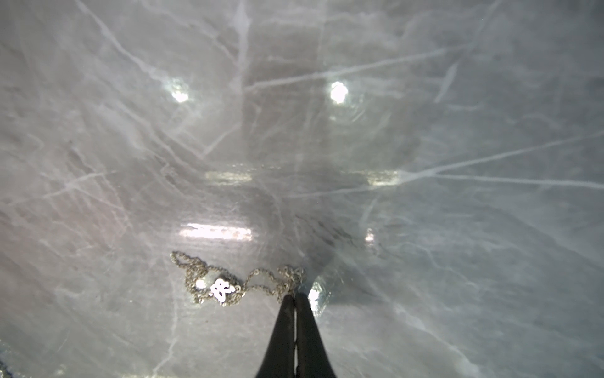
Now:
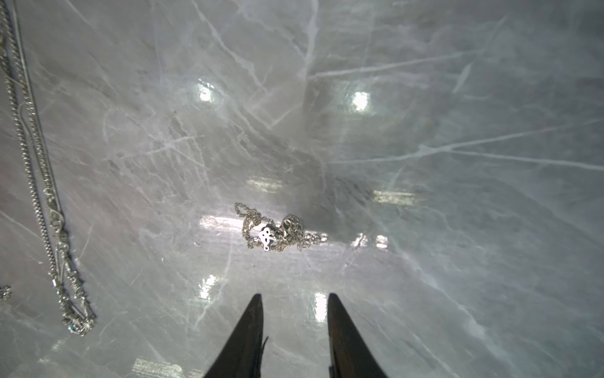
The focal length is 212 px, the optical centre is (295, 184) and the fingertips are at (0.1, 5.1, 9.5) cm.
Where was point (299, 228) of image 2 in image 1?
[258, 276]
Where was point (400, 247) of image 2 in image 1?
[379, 289]
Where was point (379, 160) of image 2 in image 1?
[346, 190]
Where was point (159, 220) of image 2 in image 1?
[78, 277]
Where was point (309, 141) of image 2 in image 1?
[256, 172]
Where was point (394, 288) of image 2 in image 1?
[375, 333]
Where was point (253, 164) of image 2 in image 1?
[186, 203]
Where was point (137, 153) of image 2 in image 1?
[30, 197]
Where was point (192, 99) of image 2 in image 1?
[91, 124]
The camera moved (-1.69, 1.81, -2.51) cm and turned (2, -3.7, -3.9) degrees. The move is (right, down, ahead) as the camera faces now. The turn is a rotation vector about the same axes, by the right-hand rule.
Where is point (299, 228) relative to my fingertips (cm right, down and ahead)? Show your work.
Match in image 1: (258, 276)
Lens distortion: small
Corrected for the turn = (258, 276) rotated by (-2, 3.7, 3.9) degrees = (265, 282)
Shift in y = 282 - 228 = 54 px
Pixels from centre = 282 - 184 = 98 px
Depth = (focal length * move down - pixels from centre * move ahead) / shift = (212 * 1.81 - 98 * (-2.51)) / 54 = (383.72 - (-245.98)) / 54 = 629.7 / 54 = 11.7 cm
Right of the camera = (x - centre x) * depth / focal length = (299 - 295) * 11.7 / 212 = 0.2 cm
Down from the camera = (y - centre y) * depth / focal length = (228 - 184) * 11.7 / 212 = 2.4 cm
Offset = (right, down, depth) - fingertips = (0.2, 2.4, 11.7) - (0.1, 5.1, 9.5) = (0.1, -2.7, 2.2) cm
If I closed now, would that point be between the fingertips? no
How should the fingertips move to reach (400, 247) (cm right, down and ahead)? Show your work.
Match in image 1: (379, 289)
Lens distortion: small
Corrected for the turn = (379, 289) rotated by (-2, 3.7, 3.9) degrees = (389, 308)
Shift in y = 308 - 247 = 61 px
Pixels from centre = 308 - 184 = 124 px
Depth = (focal length * move down - pixels from centre * move ahead) / shift = (212 * 1.81 - 124 * (-2.51)) / 61 = (383.72 - (-311.24)) / 61 = 694.96 / 61 = 11.4 cm
Right of the camera: about 5.7 cm
Down from the camera: about 3.2 cm
Offset = (right, down, depth) - fingertips = (5.7, 3.2, 11.4) - (0.1, 5.1, 9.5) = (5.6, -1.9, 1.9) cm
If I closed now, would that point be between the fingertips? no
